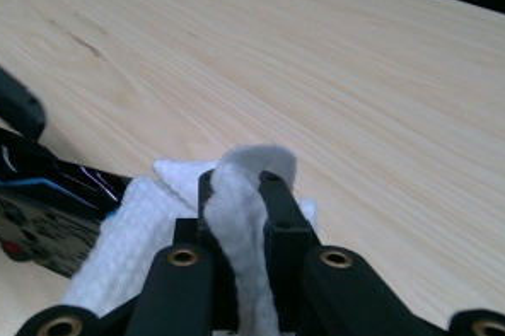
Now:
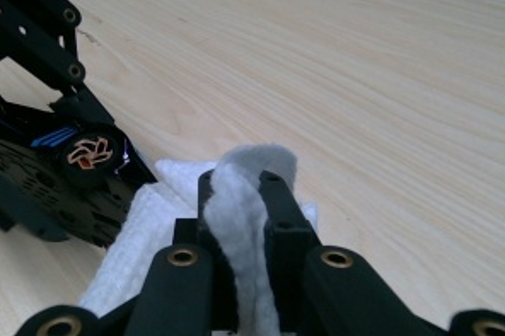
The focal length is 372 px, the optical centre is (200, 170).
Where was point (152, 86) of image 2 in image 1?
[161, 109]
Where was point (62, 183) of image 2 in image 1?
moved
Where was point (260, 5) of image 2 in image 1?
[274, 21]
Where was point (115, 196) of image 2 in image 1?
moved
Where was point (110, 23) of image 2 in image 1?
[116, 35]
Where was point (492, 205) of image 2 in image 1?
out of view
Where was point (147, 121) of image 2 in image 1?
[156, 150]
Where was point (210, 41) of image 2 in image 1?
[222, 60]
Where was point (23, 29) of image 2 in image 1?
moved
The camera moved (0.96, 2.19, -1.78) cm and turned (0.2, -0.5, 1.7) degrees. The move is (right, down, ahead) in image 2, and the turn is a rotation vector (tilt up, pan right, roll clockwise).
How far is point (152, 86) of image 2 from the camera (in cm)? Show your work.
Match in image 1: (161, 109)
Lens distortion: small
With the camera's turn undone = (161, 109) rotated by (-0.2, 0.5, -1.7) degrees = (163, 112)
Disparity in y = 112 - 86 = 26 px
Pixels from centre = 112 - 170 = -58 px
Depth = (focal length * move down - pixels from centre * move ahead) / disparity = (372 * 2.19 - (-58) * (-1.78)) / 26 = (814.68 - 103.24) / 26 = 711.44 / 26 = 27.4 cm
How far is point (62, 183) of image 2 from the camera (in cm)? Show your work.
Match in image 1: it moved, so can't triangulate
Depth by eye: about 14.2 cm
